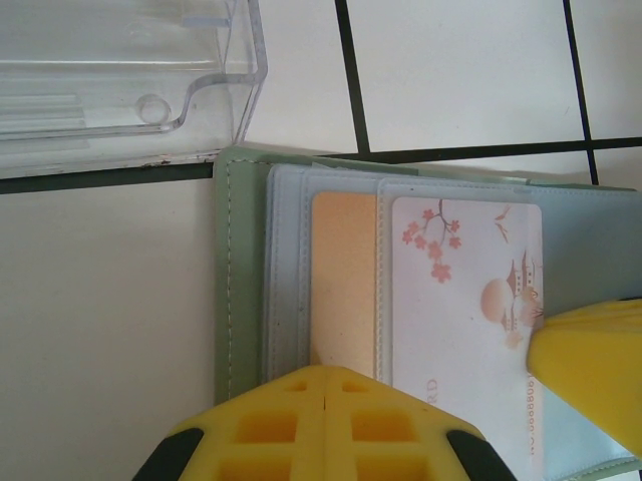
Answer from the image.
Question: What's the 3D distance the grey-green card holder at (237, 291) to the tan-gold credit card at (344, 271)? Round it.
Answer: It's about 3 centimetres.

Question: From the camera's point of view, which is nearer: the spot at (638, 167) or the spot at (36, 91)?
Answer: The spot at (36, 91) is in front.

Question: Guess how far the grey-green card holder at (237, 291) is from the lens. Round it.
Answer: The camera is 10 centimetres from the grey-green card holder at (237, 291).

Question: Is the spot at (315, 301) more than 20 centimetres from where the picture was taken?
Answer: No.

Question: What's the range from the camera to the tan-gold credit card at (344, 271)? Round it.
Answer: Somewhere near 10 centimetres.

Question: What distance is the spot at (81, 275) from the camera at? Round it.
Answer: 9 centimetres or so.

